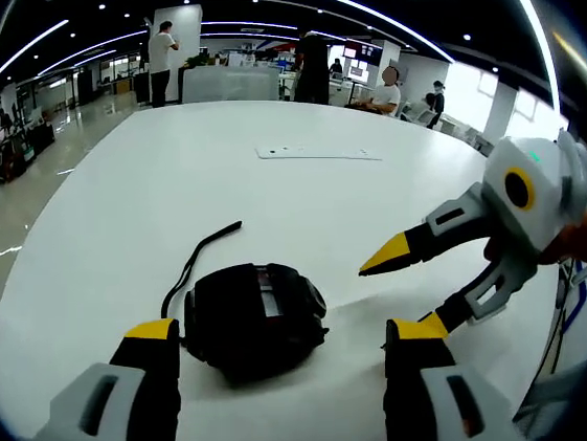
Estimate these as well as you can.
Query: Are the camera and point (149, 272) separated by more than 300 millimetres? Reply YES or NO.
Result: NO
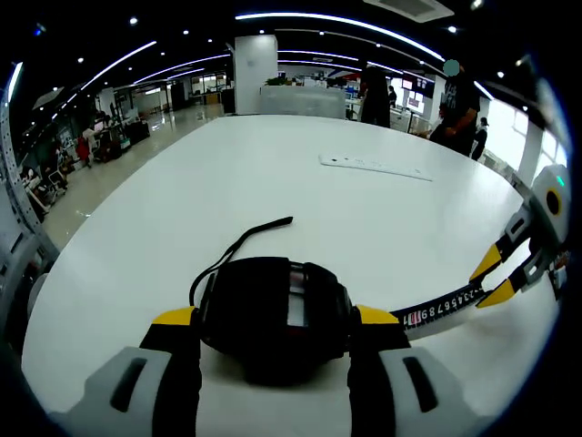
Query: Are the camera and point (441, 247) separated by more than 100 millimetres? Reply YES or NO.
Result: YES
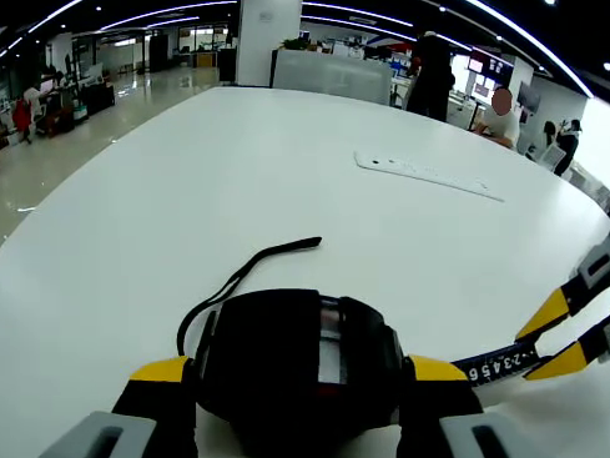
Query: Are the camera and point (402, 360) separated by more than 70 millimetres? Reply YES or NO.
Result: YES
